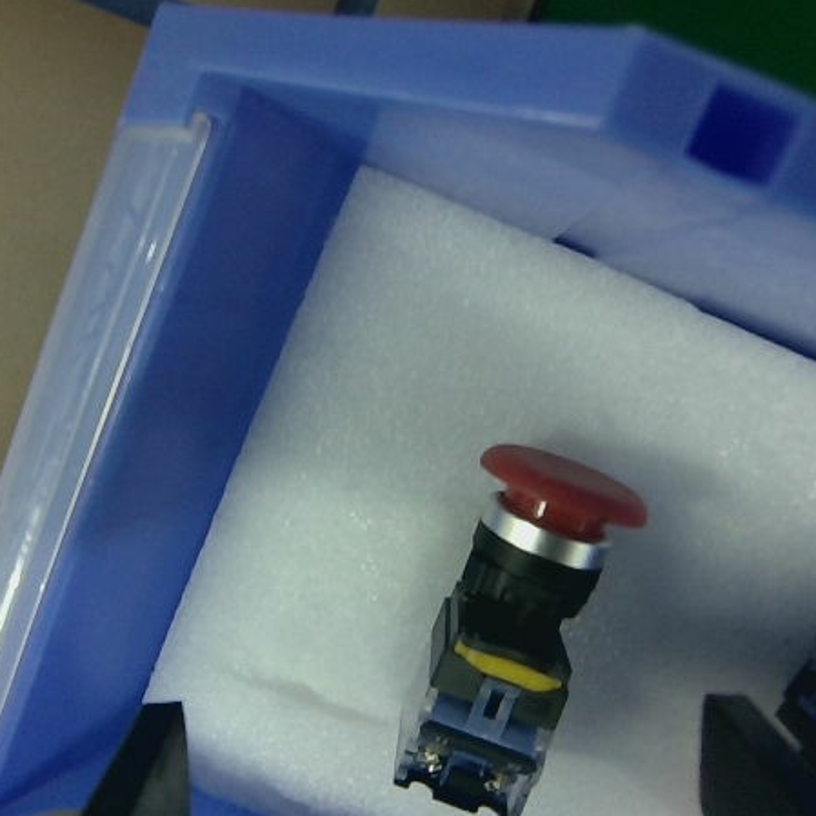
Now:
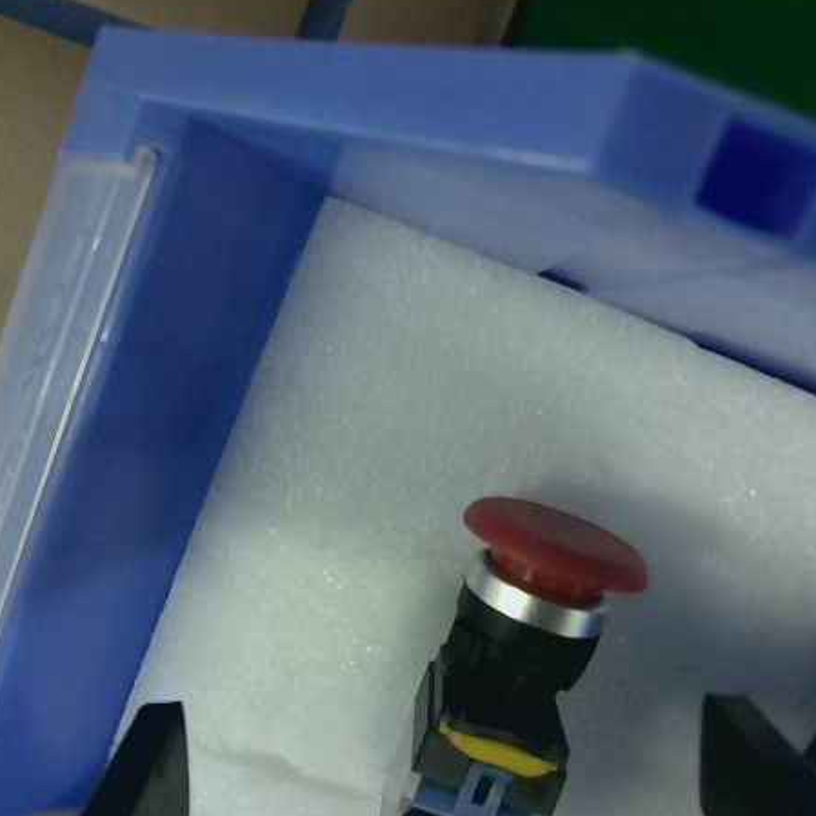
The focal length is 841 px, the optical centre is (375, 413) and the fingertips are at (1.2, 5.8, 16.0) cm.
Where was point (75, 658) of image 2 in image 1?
[125, 586]
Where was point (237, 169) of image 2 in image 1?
[282, 138]
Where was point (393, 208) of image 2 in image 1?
[421, 175]
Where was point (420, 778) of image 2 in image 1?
[437, 693]
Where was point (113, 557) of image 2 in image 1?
[162, 496]
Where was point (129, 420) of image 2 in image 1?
[181, 369]
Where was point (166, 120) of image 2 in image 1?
[221, 89]
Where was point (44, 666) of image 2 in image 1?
[98, 591]
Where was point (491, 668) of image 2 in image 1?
[503, 596]
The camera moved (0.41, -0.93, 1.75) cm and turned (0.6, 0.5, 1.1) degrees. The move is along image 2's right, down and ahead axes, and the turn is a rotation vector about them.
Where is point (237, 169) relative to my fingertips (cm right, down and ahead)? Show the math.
Same point in image 1: (282, 138)
Lens distortion: small
Corrected for the turn = (282, 138) rotated by (-0.6, -0.5, -1.1) degrees = (270, 149)
Shift in x = 270 - 237 = 33 px
Pixels from centre = 270 - 375 = -105 px
Depth = (focal length * move right - pixels from centre * move ahead) / shift = (841 * 0.41 - (-105) * 1.75) / 33 = (344.81 - (-183.75)) / 33 = 528.56 / 33 = 16.0 cm
Right of the camera = (x - centre x) * depth / focal length = (237 - 375) * 16.0 / 841 = -2.6 cm
Down from the camera = (y - centre y) * depth / focal length = (169 - 413) * 16.0 / 841 = -4.6 cm
Offset = (right, down, depth) - fingertips = (-2.6, -4.6, 16.0) - (1.2, 5.8, 16.0) = (-3.8, -10.4, 0.0) cm
If I closed now, would that point be between the fingertips? no
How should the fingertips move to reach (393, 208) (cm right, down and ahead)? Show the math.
Same point in image 1: (421, 175)
Lens distortion: small
Corrected for the turn = (421, 175) rotated by (-0.6, -0.5, -1.1) degrees = (409, 184)
Shift in y = 184 - 208 = -24 px
Pixels from centre = 184 - 413 = -229 px
Depth = (focal length * move down - pixels from centre * move ahead) / shift = (841 * (-0.93) - (-229) * 1.75) / (-24) = (-782.13 - (-400.75)) / (-24) = -381.38 / (-24) = 15.9 cm
Right of the camera = (x - centre x) * depth / focal length = (393 - 375) * 15.9 / 841 = 0.3 cm
Down from the camera = (y - centre y) * depth / focal length = (208 - 413) * 15.9 / 841 = -3.9 cm
Offset = (right, down, depth) - fingertips = (0.3, -3.9, 15.9) - (1.2, 5.8, 16.0) = (-0.9, -9.7, -0.1) cm
If I closed now, would that point be between the fingertips? no
